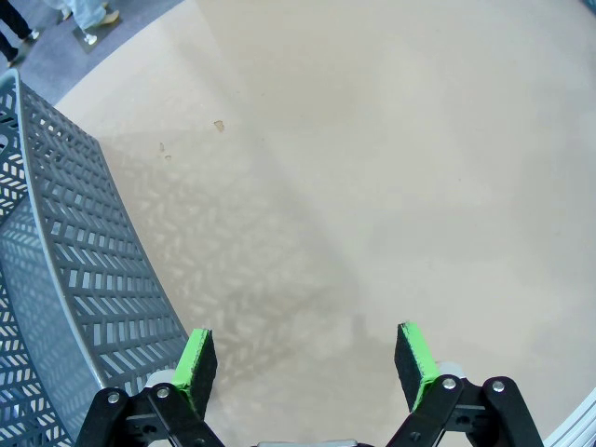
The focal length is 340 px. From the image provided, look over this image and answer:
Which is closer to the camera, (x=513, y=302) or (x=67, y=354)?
(x=513, y=302)

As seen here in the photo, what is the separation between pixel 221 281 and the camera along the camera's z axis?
25.8cm

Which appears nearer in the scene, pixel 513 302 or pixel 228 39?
pixel 513 302

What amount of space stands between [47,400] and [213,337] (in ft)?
0.735

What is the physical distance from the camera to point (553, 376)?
0.206m

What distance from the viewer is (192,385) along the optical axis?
0.310ft

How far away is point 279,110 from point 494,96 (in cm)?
19.6

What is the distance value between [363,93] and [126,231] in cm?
23.4

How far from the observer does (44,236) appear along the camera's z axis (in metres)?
0.146

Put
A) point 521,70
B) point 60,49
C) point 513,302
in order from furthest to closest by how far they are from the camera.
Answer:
point 60,49 → point 521,70 → point 513,302

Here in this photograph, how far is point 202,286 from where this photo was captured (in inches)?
10.20

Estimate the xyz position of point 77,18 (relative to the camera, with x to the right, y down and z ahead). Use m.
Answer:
(-1.215, -1.144, 1.317)

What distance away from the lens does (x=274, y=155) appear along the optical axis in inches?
10.59

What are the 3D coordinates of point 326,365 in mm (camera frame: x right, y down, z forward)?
(22, 105, 237)

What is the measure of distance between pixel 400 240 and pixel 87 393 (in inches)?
12.56

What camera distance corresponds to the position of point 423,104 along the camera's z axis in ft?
0.853

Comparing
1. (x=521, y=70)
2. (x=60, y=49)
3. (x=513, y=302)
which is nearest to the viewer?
(x=513, y=302)

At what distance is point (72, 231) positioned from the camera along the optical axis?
0.592 ft

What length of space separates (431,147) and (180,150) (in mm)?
215

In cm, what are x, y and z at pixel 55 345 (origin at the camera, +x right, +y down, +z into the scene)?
(-24.6, 12.2, 26.4)

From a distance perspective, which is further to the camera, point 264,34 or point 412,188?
point 264,34

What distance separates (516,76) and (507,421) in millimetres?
310

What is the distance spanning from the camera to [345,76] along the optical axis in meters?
0.273
